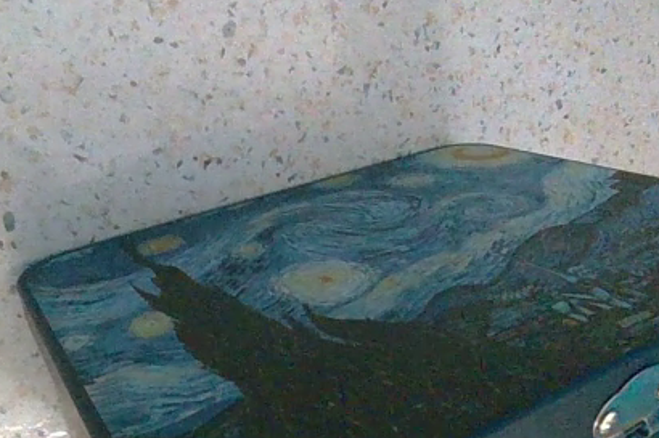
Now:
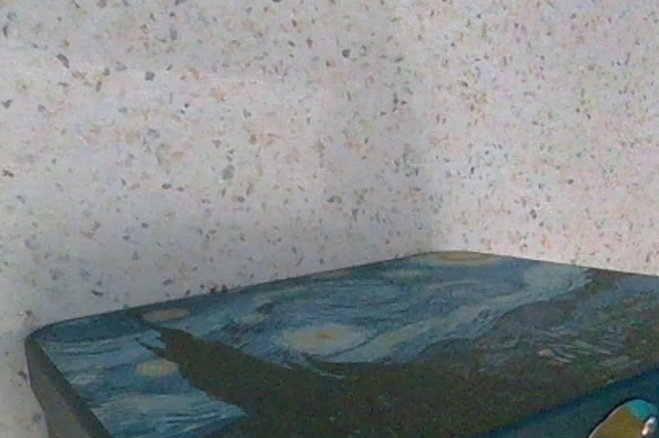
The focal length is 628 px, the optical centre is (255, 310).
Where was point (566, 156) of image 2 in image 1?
[602, 41]
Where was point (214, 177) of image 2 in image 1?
[213, 34]
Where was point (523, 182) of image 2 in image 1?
[552, 66]
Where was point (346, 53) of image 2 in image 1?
out of view
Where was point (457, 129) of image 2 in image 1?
out of view
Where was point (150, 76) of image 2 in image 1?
out of view
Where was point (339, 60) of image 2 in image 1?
out of view
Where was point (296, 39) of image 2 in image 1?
out of view
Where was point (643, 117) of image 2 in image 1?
out of view
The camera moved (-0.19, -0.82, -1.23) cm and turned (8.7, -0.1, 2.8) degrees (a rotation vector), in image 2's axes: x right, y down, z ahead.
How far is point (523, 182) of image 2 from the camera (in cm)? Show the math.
In image 1: (552, 66)
Lens distortion: small
Without the rotation = (552, 66) rotated by (-8.7, 0.1, -2.8) degrees = (530, 157)
Disparity in y = 157 - 182 = -25 px
Pixels from centre = 157 - 310 = -153 px
Depth = (focal length * move down - pixels from centre * move ahead) / disparity = (628 * (-0.82) - (-153) * (-1.23)) / (-25) = (-514.96 - 188.19) / (-25) = -703.15 / (-25) = 28.1 cm
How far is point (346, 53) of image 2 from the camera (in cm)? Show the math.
In image 1: out of view, so can't triangulate
Depth ~ 22.1 cm
